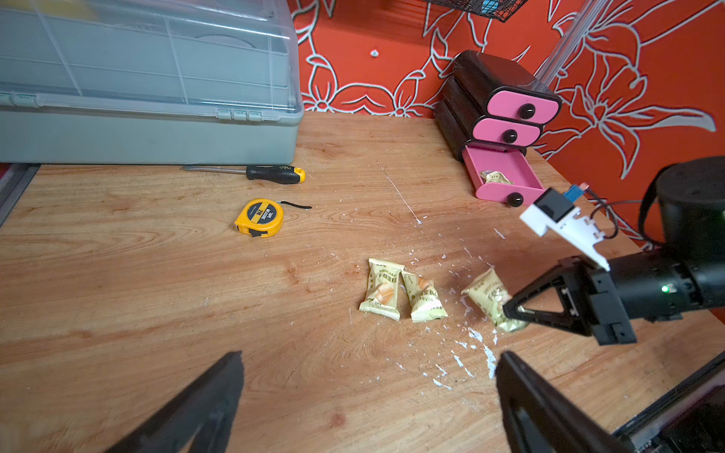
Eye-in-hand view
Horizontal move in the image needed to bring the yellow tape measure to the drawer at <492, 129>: right.
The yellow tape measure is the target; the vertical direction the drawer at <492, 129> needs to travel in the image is down.
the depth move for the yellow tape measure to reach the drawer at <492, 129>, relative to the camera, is farther
